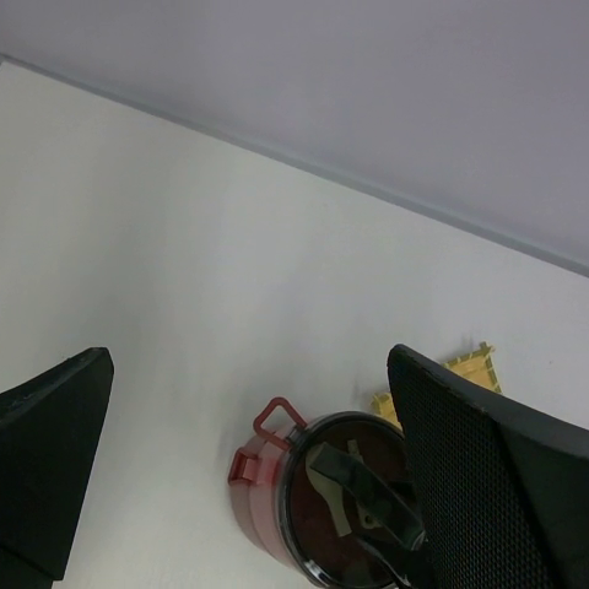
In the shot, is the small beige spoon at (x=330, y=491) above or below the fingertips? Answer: below
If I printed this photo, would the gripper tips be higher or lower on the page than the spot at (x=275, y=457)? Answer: higher
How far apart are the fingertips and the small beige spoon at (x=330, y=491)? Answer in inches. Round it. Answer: 12 inches
